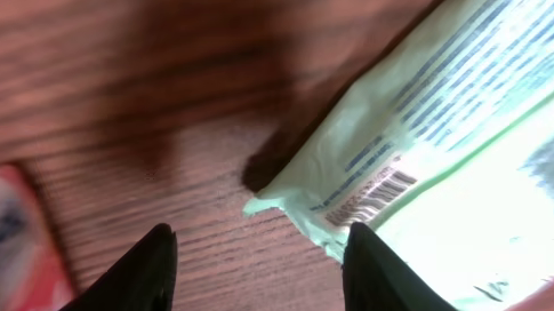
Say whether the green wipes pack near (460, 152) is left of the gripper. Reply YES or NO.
NO

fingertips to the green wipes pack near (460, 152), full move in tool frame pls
right 0.051 m, then up 0.024 m, then forward 0.006 m

